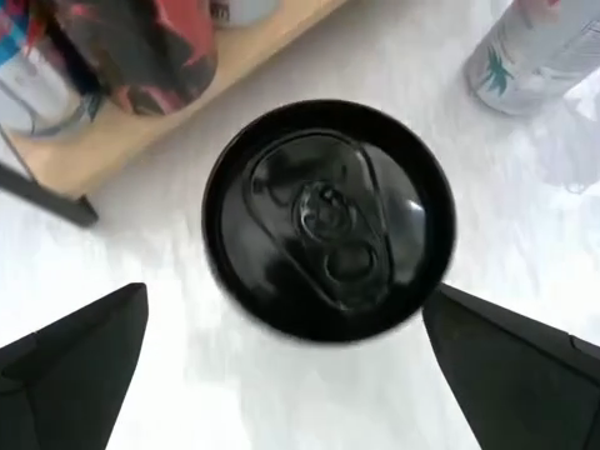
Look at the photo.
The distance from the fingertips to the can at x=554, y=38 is 196 millimetres.
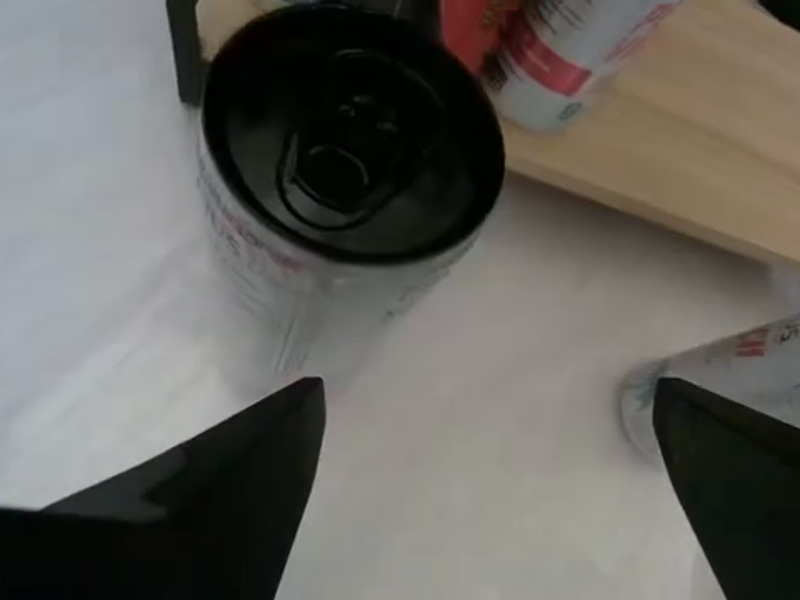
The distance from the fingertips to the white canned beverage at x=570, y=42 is 162 millimetres.
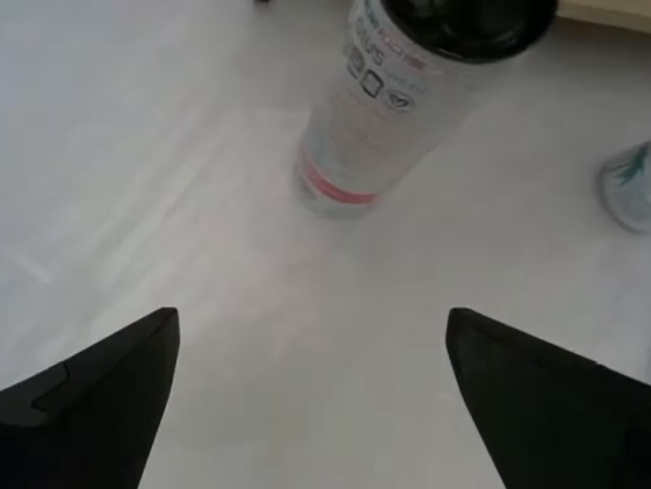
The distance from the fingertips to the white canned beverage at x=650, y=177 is 257 millimetres.
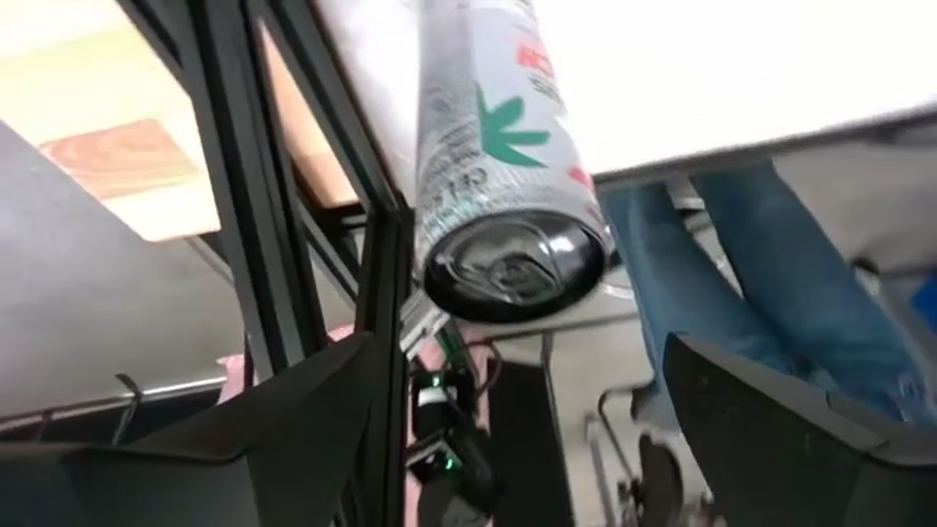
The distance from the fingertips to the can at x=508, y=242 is 46 millimetres.
